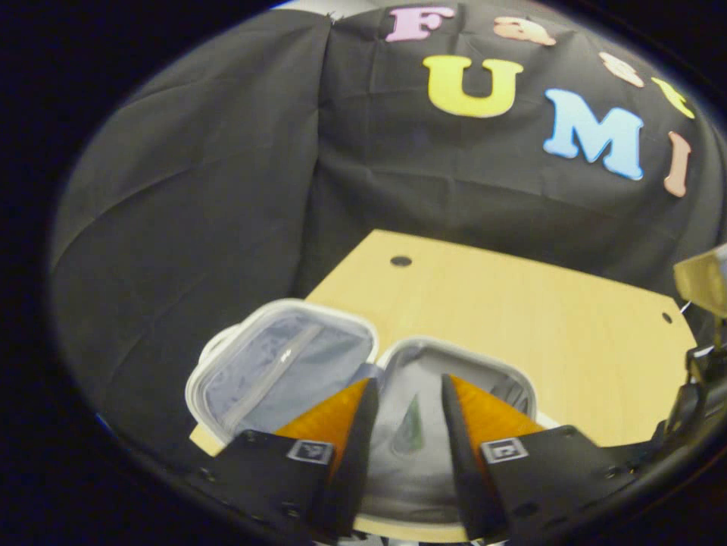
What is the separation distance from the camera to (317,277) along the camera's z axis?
4.347ft

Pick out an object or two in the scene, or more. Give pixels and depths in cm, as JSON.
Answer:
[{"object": "pale wooden table", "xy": [530, 303], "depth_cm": 47.9}]

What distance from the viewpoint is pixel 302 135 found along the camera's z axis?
94.6 cm

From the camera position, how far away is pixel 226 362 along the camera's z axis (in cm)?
33.9

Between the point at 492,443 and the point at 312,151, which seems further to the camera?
the point at 312,151

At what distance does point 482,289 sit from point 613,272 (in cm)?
68.3

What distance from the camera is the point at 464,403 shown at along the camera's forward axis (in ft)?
0.314

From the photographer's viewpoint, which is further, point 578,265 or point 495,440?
point 578,265

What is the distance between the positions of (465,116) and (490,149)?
179mm

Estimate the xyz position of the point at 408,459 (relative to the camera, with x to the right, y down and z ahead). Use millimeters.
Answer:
(43, 279, 225)

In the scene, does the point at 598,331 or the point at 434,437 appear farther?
the point at 598,331

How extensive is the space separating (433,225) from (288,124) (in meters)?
0.831

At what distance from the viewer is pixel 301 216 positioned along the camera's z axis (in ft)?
3.800

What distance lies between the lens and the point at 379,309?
505mm

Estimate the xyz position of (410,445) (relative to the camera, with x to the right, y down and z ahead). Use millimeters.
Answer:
(50, 262, 244)

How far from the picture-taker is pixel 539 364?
33.4 cm

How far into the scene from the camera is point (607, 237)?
555 mm

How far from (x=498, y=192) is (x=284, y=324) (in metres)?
0.838
